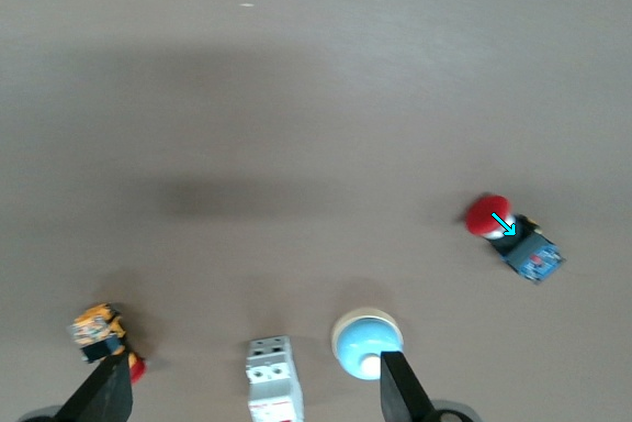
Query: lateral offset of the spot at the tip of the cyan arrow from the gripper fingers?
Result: 195 mm to the right
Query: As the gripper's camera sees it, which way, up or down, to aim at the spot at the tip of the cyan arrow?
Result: up
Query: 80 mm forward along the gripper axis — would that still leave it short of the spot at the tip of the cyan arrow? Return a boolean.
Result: true
